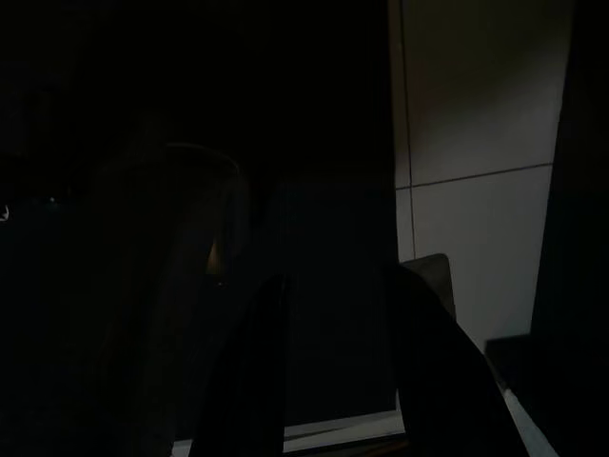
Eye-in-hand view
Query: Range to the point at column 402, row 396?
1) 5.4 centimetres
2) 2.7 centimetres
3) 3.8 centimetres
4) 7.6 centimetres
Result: 4) 7.6 centimetres
